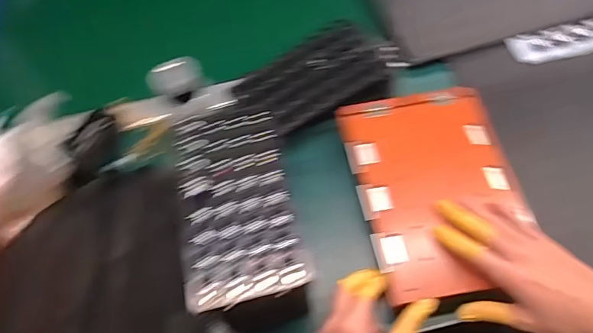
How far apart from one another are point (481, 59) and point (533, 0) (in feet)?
0.384

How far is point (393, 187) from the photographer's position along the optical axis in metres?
0.502

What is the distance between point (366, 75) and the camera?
0.555 m

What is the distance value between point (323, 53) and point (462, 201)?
26.7 cm

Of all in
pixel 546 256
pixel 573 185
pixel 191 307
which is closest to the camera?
pixel 191 307

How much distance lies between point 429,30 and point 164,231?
52.0 cm

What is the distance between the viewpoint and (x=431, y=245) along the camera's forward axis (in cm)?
45.4

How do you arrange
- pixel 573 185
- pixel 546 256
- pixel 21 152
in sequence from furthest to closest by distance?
pixel 573 185 → pixel 21 152 → pixel 546 256

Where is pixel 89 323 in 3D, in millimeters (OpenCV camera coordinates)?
(-216, 163, 446)

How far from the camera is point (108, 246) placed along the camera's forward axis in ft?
1.560

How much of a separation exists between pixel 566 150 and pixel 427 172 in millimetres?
192

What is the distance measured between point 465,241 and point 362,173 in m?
0.137

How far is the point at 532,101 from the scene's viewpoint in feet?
1.888

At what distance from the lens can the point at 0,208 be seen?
0.500 m

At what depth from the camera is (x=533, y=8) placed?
0.621 m

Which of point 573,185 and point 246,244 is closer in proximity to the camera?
point 246,244

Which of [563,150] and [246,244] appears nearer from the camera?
[246,244]

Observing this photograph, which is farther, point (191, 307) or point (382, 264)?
point (382, 264)

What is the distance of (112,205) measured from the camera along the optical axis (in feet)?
1.621

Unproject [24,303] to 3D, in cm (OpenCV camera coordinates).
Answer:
(-28.0, 14.1, 44.1)

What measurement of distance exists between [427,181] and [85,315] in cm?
40.3

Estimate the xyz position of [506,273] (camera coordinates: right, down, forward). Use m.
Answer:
(0.202, 0.103, 0.413)

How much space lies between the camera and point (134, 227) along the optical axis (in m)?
0.485
